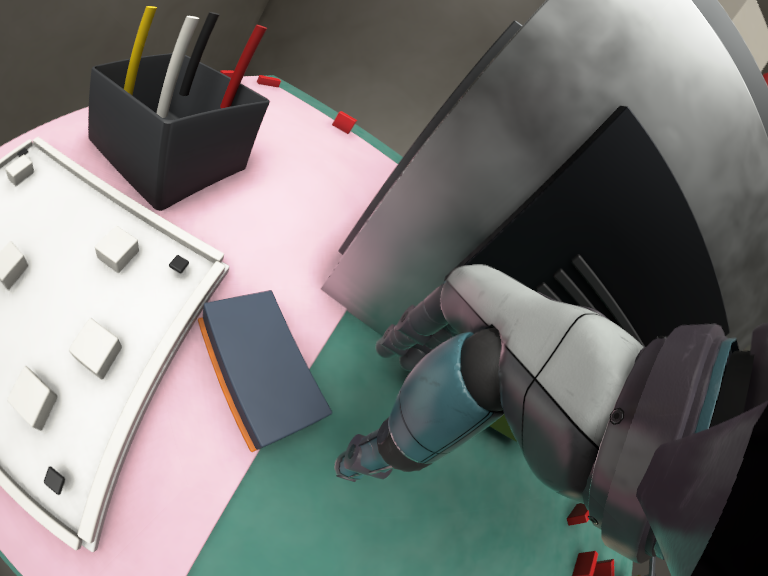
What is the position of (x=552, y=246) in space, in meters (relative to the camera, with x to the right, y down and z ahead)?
(0.135, -0.033, 0.205)

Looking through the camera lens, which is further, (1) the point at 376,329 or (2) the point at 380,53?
(2) the point at 380,53

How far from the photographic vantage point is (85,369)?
0.445ft

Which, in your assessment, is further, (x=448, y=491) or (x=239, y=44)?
(x=239, y=44)

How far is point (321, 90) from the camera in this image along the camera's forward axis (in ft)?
6.145

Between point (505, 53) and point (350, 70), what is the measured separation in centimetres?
216.5

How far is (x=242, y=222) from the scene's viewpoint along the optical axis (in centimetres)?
32.6

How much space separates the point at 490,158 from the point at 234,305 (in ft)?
0.803

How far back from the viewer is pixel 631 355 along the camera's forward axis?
56 mm

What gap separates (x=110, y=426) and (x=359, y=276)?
0.274m

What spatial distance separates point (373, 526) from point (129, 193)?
1.481 ft

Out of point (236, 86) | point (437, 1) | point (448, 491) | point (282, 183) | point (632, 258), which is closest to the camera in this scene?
point (632, 258)

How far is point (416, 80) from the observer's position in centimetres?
165.6

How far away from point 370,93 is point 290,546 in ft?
7.592

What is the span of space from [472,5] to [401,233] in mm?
2106

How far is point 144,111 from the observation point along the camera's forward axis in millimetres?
182

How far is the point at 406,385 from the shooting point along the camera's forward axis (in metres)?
0.110

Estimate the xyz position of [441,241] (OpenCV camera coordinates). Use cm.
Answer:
(5.1, -4.1, 25.2)

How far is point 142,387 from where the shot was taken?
156 millimetres

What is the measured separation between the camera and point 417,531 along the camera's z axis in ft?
0.717

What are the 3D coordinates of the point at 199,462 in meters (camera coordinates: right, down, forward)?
(-0.142, 0.134, 0.164)

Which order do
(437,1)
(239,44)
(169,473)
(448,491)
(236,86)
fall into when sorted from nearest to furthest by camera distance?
(169,473) < (448,491) < (236,86) < (437,1) < (239,44)
